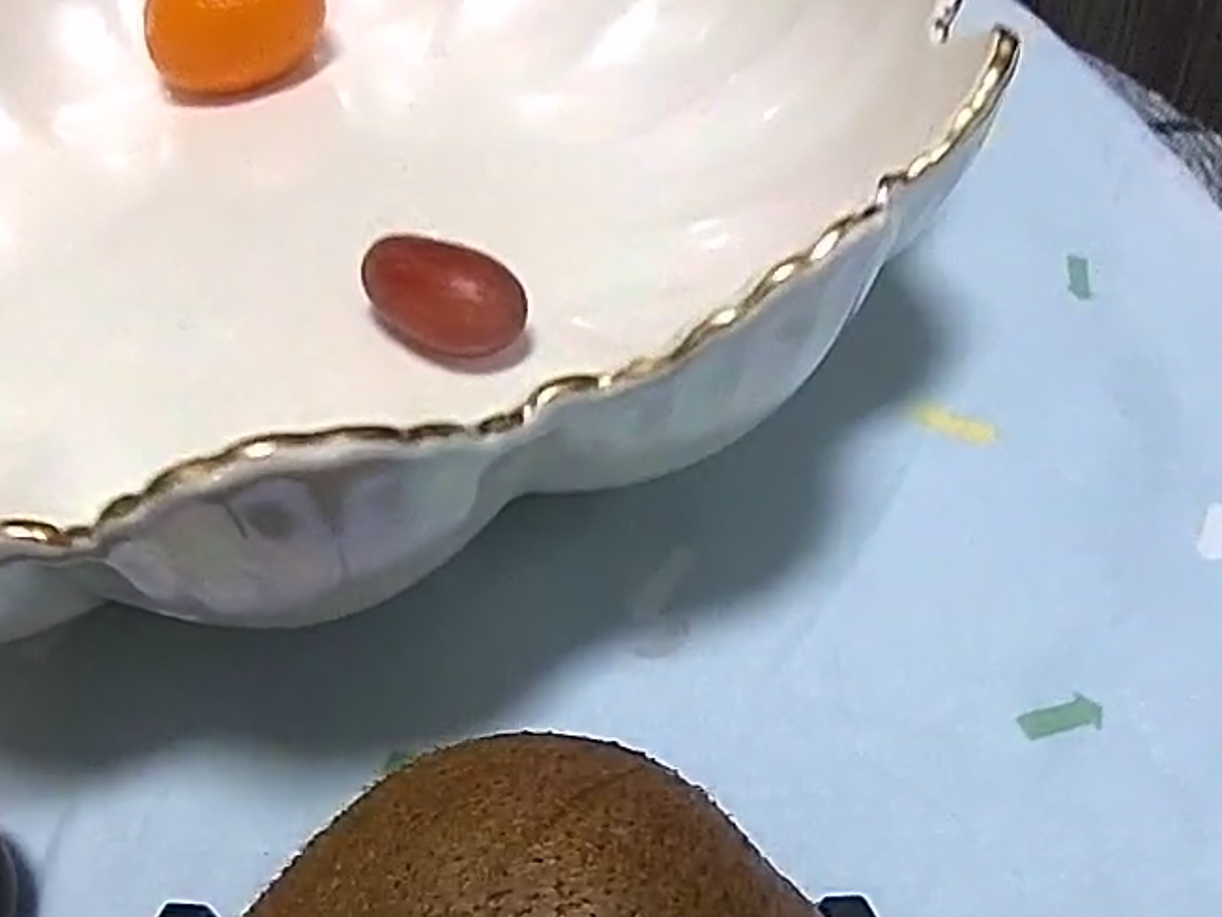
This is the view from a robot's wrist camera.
[request] Suppose the right side of the image were blacked out. Would the small orange mandarin at (238, 8) be hidden?
[reply] no
[request] If the photo were cut vertically halfway between the small red oblong fruit at (457, 304) and the small orange mandarin at (238, 8), would the small orange mandarin at (238, 8) be on the right or left piece?
[reply] left
